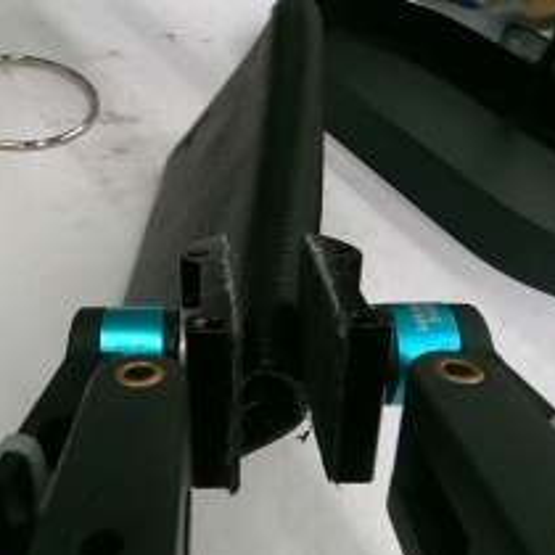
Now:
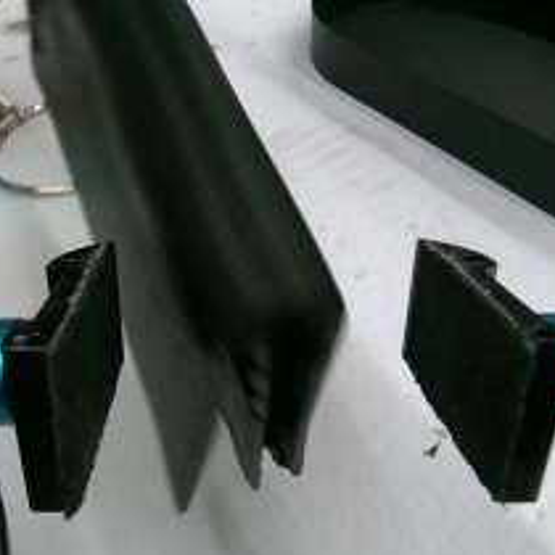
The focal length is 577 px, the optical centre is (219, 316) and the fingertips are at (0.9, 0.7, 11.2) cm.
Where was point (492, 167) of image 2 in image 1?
[411, 190]
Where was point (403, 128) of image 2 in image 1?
[340, 144]
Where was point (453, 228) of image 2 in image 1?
[377, 239]
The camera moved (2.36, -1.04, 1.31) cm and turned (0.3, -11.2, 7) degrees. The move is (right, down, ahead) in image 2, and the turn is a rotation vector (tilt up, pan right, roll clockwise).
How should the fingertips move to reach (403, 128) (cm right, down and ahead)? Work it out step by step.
In image 1: (340, 144)
Lens distortion: small
Corrected for the turn = (340, 144) rotated by (-0.3, 11.2, -7) degrees = (440, 116)
Shift in x = 440 - 403 = 37 px
Pixels from centre = 440 - 219 = 221 px
Depth = (focal length * move right - pixels from centre * move ahead) / shift = (577 * 2.36 - 221 * 1.31) / 37 = (1361.72 - 289.51) / 37 = 1072.21 / 37 = 29.0 cm
Right of the camera = (x - centre x) * depth / focal length = (403 - 219) * 29.0 / 577 = 9.2 cm
Down from the camera = (y - centre y) * depth / focal length = (128 - 316) * 29.0 / 577 = -9.4 cm
Offset = (right, down, depth) - fingertips = (9.2, -9.4, 29.0) - (0.9, 0.7, 11.2) = (8.3, -10.1, 17.8) cm
Between the fingers? no
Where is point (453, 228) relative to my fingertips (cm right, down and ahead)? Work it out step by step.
In image 1: (377, 239)
Lens distortion: small
Corrected for the turn = (377, 239) rotated by (-0.3, 11.2, -7) degrees = (495, 209)
Shift in x = 495 - 453 = 42 px
Pixels from centre = 495 - 219 = 276 px
Depth = (focal length * move right - pixels from centre * move ahead) / shift = (577 * 2.36 - 276 * 1.31) / 42 = (1361.72 - 361.56) / 42 = 1000.16 / 42 = 23.8 cm
Right of the camera = (x - centre x) * depth / focal length = (453 - 219) * 23.8 / 577 = 9.7 cm
Down from the camera = (y - centre y) * depth / focal length = (228 - 316) * 23.8 / 577 = -3.6 cm
Offset = (right, down, depth) - fingertips = (9.7, -3.6, 23.8) - (0.9, 0.7, 11.2) = (8.8, -4.3, 12.6) cm
Between the fingers? no
